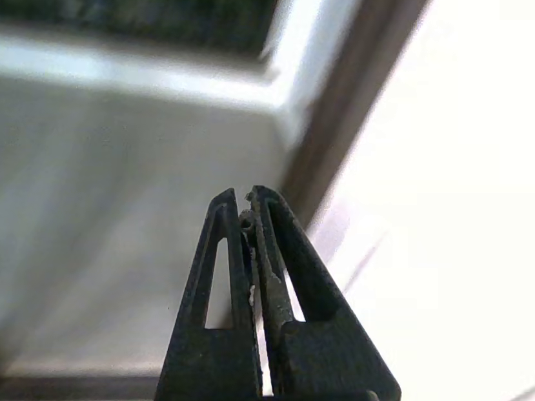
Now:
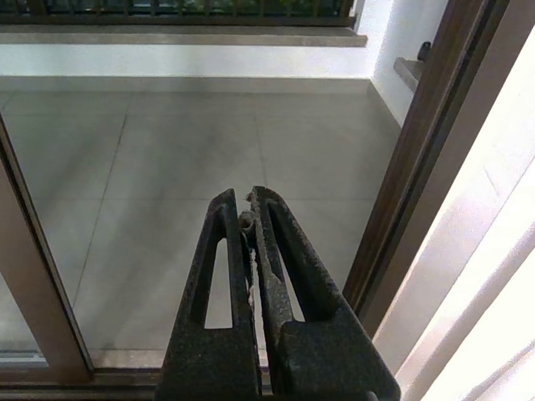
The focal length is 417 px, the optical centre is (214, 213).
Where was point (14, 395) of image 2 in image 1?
out of view
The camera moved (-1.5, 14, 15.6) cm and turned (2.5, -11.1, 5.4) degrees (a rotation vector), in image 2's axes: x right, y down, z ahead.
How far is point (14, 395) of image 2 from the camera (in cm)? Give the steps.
In image 1: out of view, so can't triangulate
Depth by eye ≈ 100.6 cm
